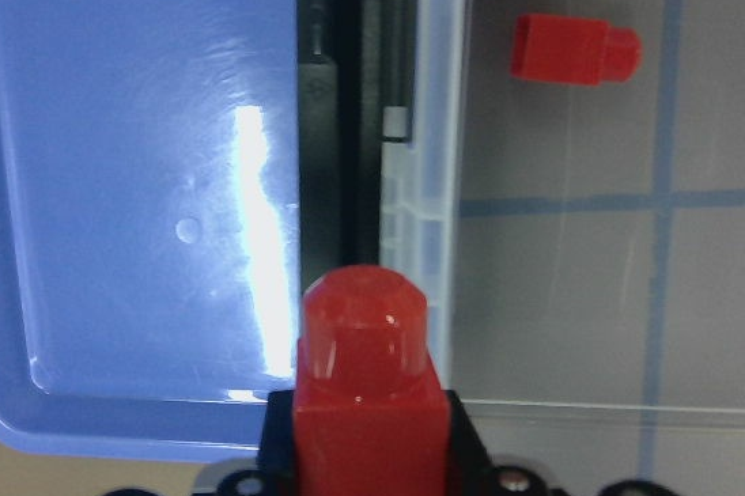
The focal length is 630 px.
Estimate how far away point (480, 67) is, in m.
0.341
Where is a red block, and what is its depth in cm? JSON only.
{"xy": [365, 375], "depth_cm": 12.7}
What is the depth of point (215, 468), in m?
0.116
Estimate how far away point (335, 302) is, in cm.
13.0
